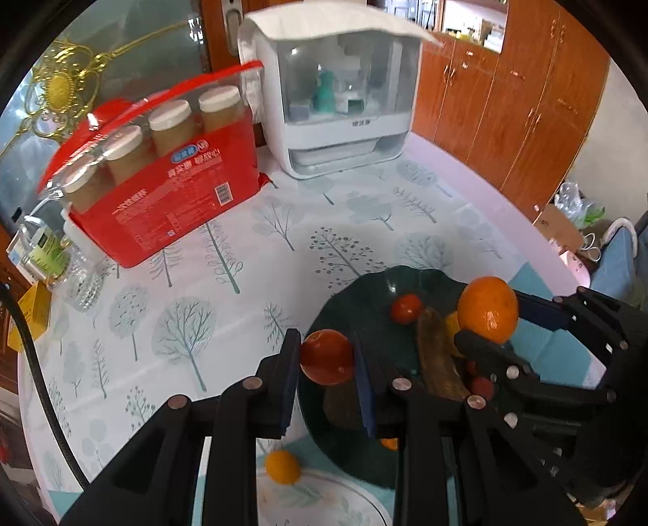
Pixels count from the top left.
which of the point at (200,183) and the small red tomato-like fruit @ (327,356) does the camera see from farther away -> the point at (200,183)
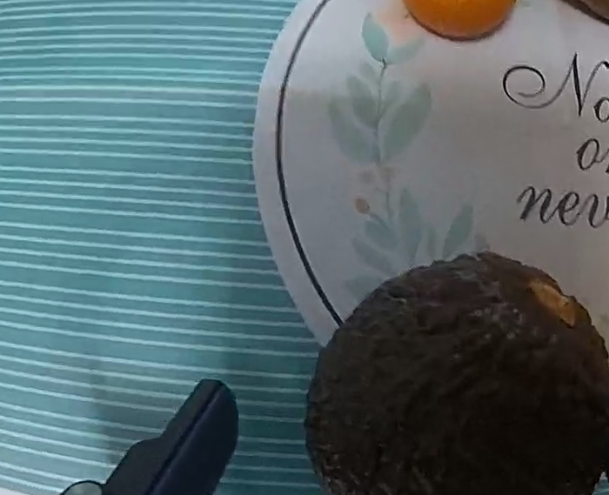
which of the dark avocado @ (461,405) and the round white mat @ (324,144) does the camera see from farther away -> the round white mat
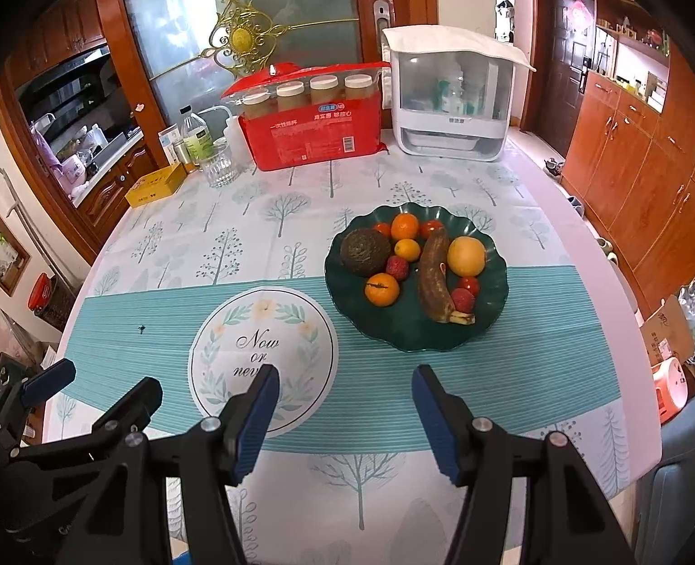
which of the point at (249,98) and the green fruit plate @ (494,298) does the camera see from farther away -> the point at (249,98)
